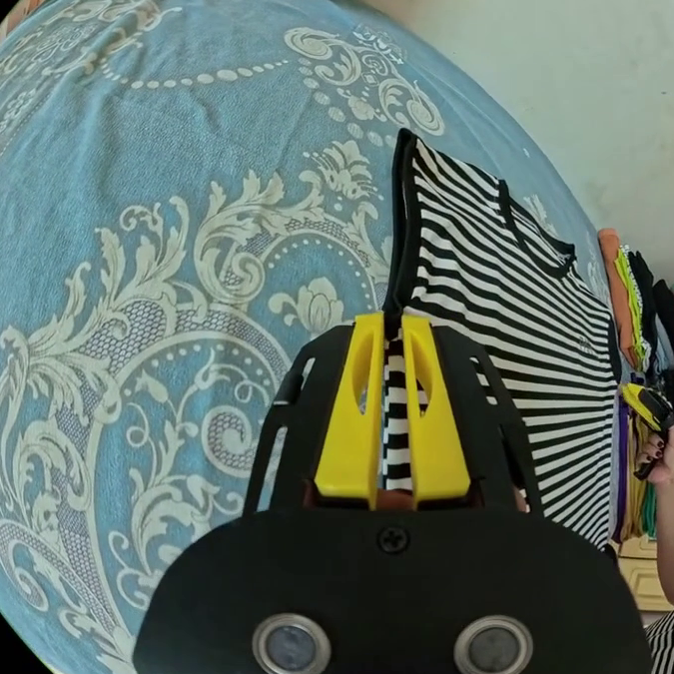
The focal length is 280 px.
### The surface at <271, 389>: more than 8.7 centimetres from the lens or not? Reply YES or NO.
YES

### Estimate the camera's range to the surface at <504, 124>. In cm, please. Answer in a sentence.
The distance from the camera to the surface at <504, 124> comes out to 41.7 centimetres.

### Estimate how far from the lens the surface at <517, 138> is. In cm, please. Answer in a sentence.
The surface at <517, 138> has a depth from the camera of 43.3 centimetres.

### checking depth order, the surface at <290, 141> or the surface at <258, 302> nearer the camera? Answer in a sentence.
From the camera's viewpoint, the closer of the surface at <290, 141> and the surface at <258, 302> is the surface at <258, 302>.

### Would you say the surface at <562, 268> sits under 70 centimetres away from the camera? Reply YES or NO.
YES

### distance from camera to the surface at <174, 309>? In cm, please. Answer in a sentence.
The surface at <174, 309> lies at roughly 14.3 centimetres from the camera.

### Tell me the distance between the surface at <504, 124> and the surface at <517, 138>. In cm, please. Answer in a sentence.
Going straight from the surface at <504, 124> to the surface at <517, 138> covers 4.7 centimetres.

